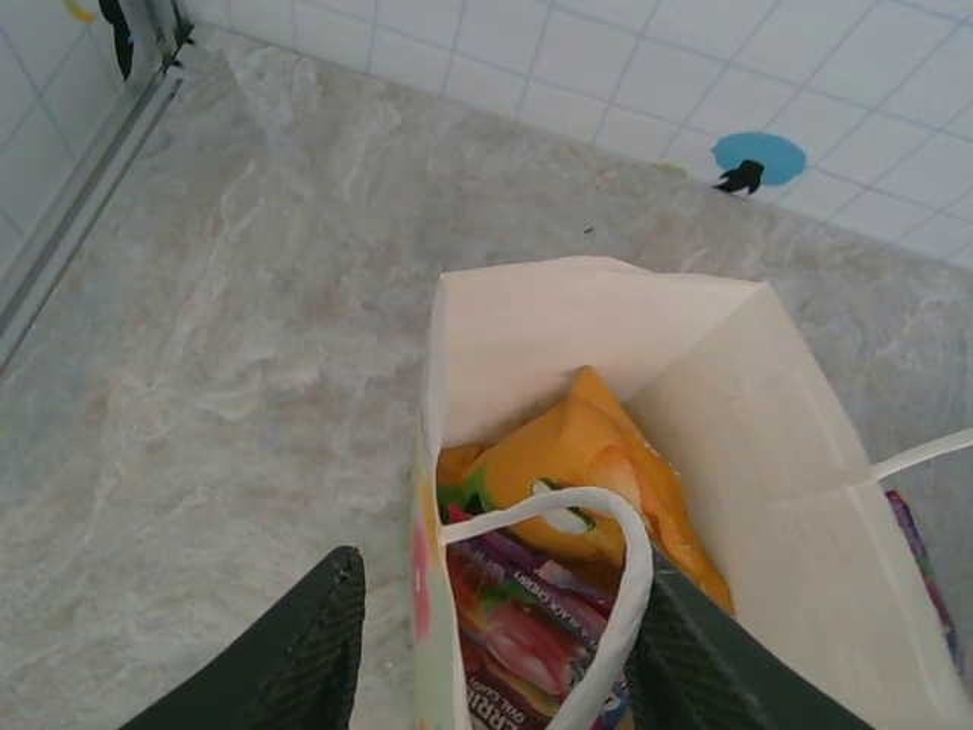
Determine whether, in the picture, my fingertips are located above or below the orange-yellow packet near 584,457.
below

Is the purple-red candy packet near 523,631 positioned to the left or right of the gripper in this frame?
right

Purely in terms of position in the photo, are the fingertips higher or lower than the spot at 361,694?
higher

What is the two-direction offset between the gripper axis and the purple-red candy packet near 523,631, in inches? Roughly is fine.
right 1, down 7

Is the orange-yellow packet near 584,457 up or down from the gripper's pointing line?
down

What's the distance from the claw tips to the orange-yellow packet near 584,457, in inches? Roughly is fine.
7

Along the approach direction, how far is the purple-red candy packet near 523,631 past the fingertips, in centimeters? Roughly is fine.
13

